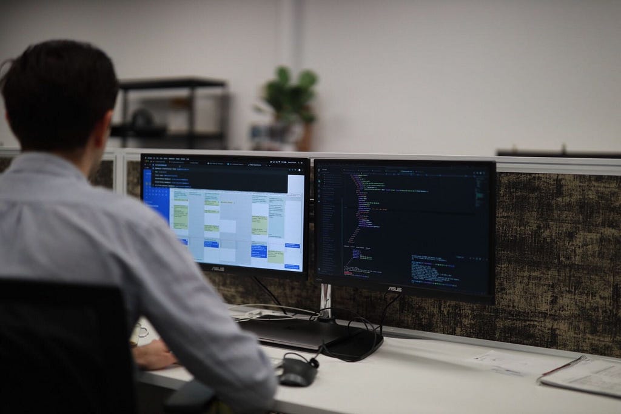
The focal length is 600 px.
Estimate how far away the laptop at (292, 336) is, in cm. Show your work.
Edges: (239, 321), (352, 333)
True size ≈ 26.9 cm
Apparent size = √((352 − 239)² + (333 − 321)²) = 114 px
Depth = focal length × true size / apparent size = 600 × 26.9 / 114 = 141.6 cm
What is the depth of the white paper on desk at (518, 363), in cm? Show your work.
Edges: (473, 357), (553, 369)
True size ≈ 17.2 cm
Apparent size = √((553 − 473)² + (369 − 357)²) = 81 px
Depth = focal length × true size / apparent size = 600 × 17.2 / 81 = 127.4 cm
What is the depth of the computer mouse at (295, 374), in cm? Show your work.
Edges: (277, 375), (316, 375)
True size ≈ 7.5 cm
Apparent size = 316 − 277 = 39 px
Depth = focal length × true size / apparent size = 600 × 7.5 / 39 = 115.4 cm
